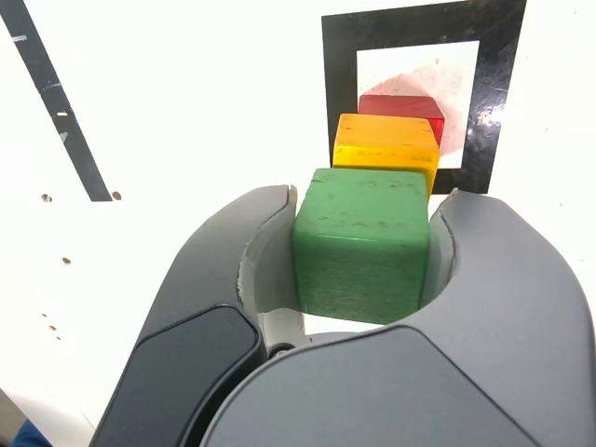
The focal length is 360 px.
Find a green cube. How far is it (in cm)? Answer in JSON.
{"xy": [358, 214], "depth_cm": 10.7}
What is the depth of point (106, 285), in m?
0.337
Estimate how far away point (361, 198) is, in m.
0.114
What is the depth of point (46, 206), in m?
0.295
